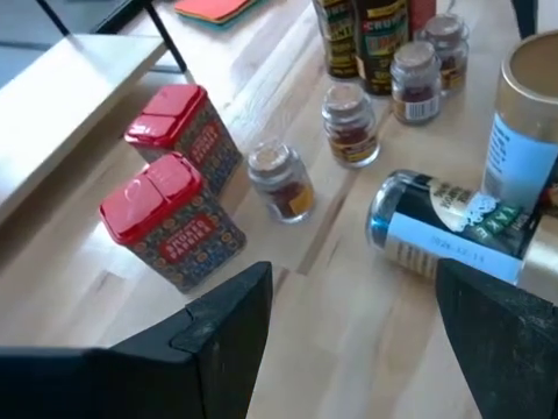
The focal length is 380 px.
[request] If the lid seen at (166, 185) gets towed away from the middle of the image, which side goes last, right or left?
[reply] right
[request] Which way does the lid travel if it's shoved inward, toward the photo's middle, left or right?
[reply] right
